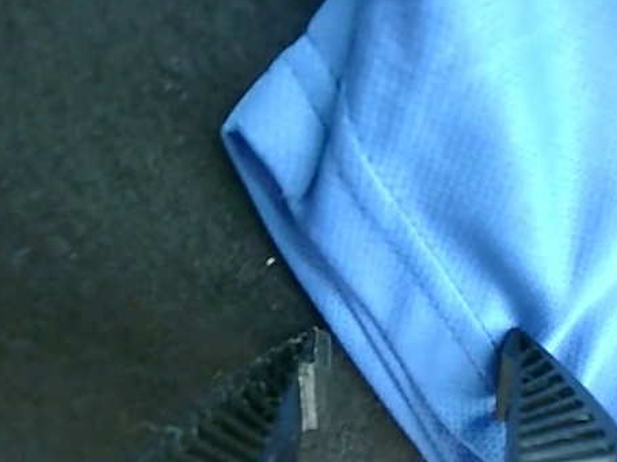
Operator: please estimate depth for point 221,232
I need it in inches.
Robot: Approximately 5.1 inches
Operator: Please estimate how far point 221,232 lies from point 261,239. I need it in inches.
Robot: Approximately 0.3 inches
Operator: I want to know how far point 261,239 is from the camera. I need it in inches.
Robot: Approximately 5.1 inches
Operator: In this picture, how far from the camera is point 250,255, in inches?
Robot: Approximately 5.2 inches
